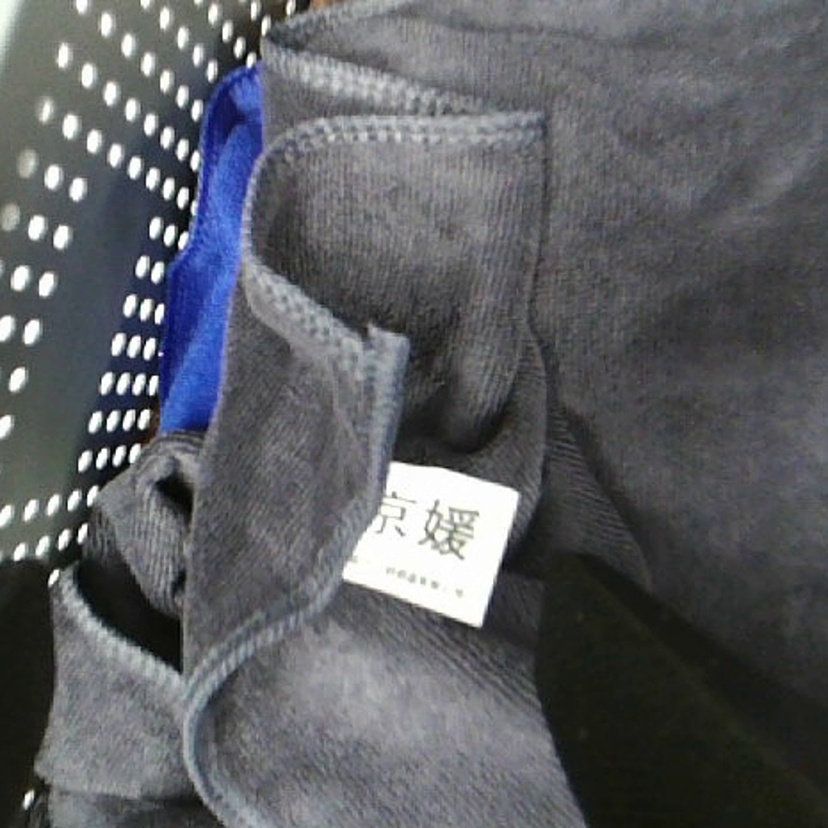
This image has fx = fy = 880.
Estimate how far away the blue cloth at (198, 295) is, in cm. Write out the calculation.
Real size ≈ 9.2 cm
Edge pixels: (174, 432), (240, 66)
Apparent size = √((240 - 174)² + (432 - 66)²) = 372 px
Distance from the camera = focal length × real size / apparent size = 880 × 9.2 / 372 = 21.8 cm
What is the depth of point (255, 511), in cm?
17.2
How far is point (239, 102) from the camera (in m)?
0.223
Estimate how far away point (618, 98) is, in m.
0.183
